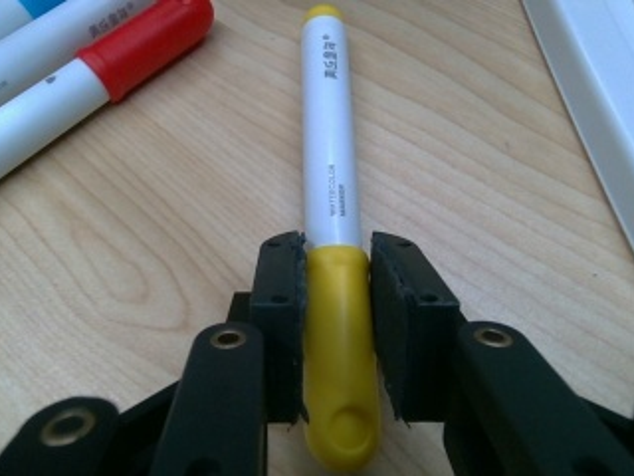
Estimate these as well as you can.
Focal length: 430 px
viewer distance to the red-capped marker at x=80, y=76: 12 cm
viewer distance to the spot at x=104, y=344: 11 cm
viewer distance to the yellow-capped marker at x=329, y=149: 10 cm
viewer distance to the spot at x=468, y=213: 13 cm
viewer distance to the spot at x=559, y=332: 11 cm
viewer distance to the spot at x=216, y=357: 6 cm
